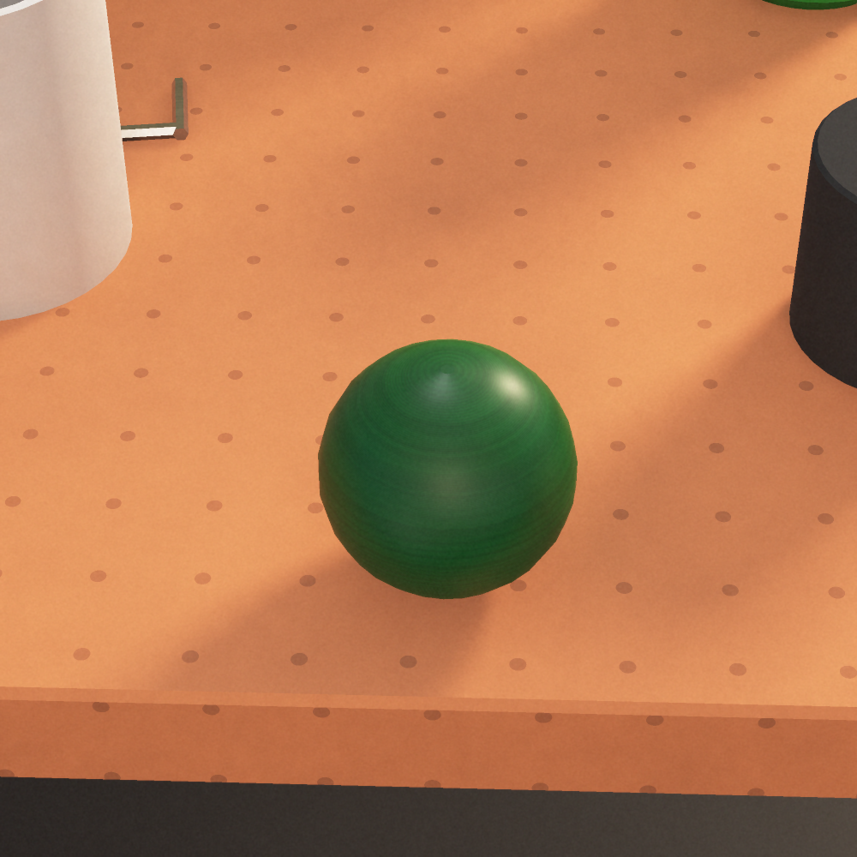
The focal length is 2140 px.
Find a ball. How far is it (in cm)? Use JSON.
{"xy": [447, 469], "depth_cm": 44.0}
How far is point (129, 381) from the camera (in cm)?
53.5
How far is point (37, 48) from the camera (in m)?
0.51
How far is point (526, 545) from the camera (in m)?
0.45
